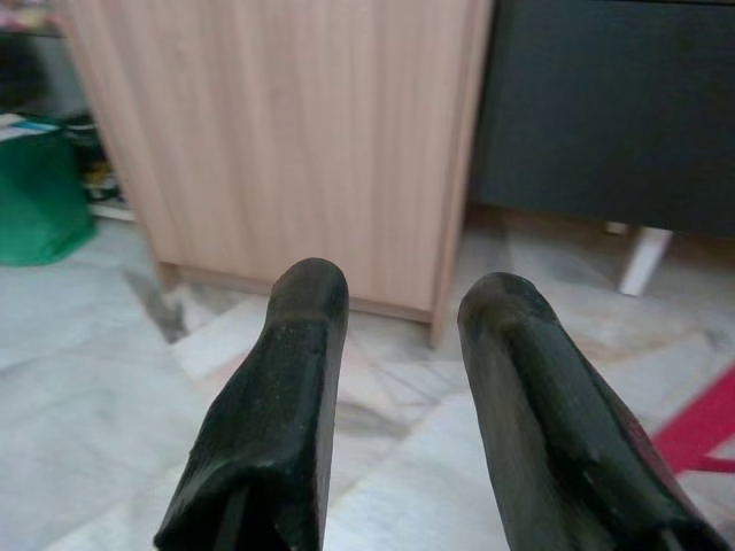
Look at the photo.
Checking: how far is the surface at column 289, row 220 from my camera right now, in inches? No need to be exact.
It's about 30 inches away.
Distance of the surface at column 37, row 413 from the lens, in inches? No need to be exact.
It's 30 inches away.
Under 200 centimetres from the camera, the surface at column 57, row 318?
yes
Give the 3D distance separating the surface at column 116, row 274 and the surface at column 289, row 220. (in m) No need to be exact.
roughly 0.49 metres
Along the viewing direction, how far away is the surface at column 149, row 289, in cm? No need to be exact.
Roughly 96 centimetres from the viewpoint.
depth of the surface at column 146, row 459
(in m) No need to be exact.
I'd estimate 0.69 metres.
